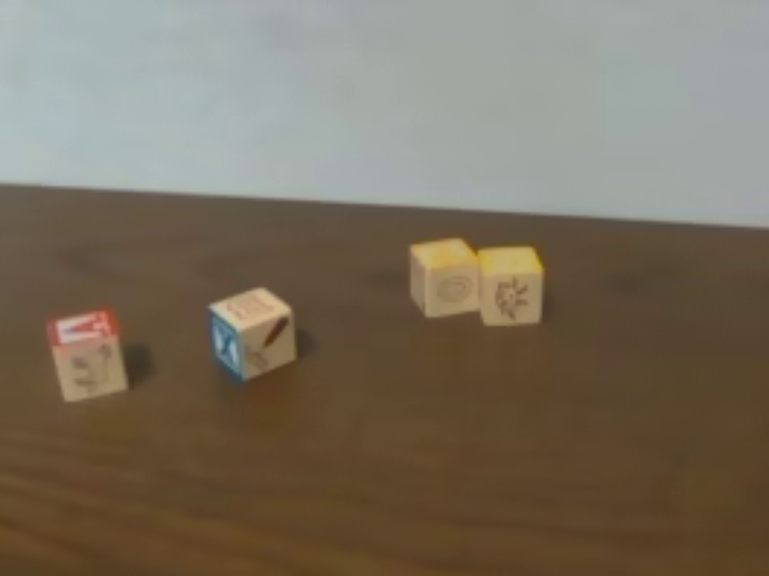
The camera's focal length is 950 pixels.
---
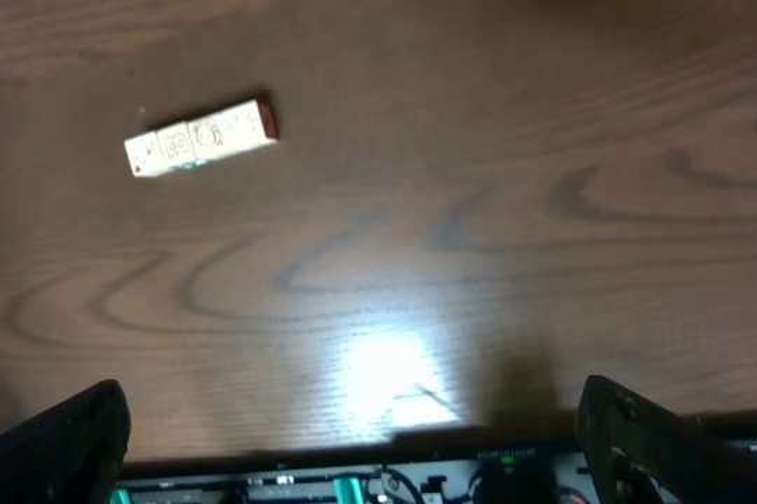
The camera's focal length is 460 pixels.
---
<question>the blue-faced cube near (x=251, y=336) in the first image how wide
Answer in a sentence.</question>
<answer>My estimate is 3.8 centimetres.</answer>
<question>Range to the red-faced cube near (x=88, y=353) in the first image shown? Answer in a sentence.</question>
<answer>That's 42.4 centimetres.</answer>
